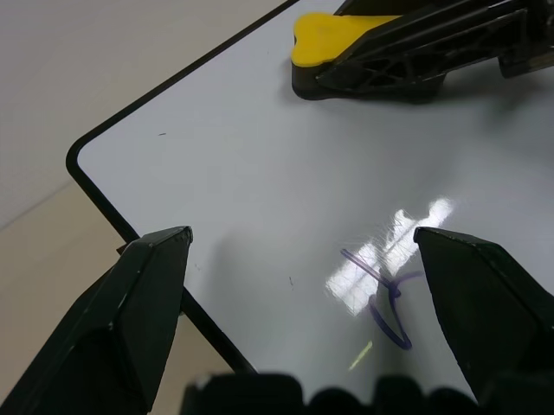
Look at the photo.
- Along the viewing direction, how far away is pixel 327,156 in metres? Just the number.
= 0.146
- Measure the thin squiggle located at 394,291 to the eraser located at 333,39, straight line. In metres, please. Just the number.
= 0.109
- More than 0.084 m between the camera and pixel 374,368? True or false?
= true
